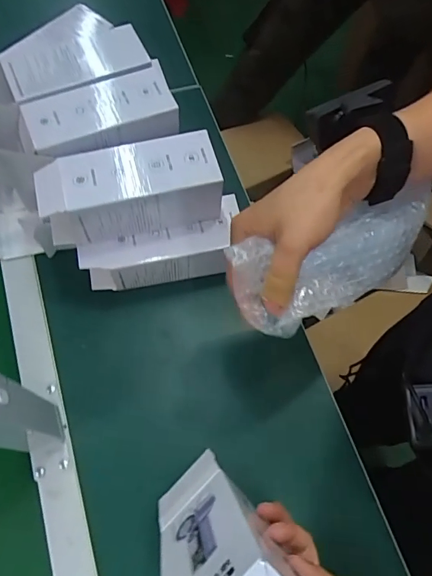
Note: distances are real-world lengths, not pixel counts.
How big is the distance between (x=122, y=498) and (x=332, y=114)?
17.00 inches

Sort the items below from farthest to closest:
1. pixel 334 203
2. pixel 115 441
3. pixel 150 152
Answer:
pixel 115 441 → pixel 150 152 → pixel 334 203

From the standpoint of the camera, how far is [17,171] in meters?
0.47

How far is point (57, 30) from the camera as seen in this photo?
61.2 cm

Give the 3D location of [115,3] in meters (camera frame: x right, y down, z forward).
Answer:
(-0.302, -0.858, 1.345)

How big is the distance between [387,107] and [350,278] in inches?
5.24

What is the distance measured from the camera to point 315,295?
35.2cm

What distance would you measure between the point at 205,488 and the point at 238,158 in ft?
2.88

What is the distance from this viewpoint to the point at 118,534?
460 mm

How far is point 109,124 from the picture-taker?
48.1cm

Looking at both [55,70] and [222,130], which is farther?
[222,130]

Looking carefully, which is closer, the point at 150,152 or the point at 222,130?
the point at 150,152

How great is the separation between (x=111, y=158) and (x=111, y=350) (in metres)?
0.23

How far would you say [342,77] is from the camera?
165.6 cm

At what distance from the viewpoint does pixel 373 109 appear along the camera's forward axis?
34.1 centimetres

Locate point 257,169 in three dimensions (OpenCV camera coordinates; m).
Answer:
(0.102, -0.294, 1.109)

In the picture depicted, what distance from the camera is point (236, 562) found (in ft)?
0.81

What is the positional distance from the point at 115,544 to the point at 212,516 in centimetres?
18.9

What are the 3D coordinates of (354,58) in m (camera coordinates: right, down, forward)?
(0.477, -0.794, 1.543)

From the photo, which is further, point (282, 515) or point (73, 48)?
point (73, 48)

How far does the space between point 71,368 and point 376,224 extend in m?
0.37

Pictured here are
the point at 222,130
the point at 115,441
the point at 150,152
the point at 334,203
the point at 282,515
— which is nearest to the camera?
the point at 334,203

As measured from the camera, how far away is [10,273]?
21.69 inches
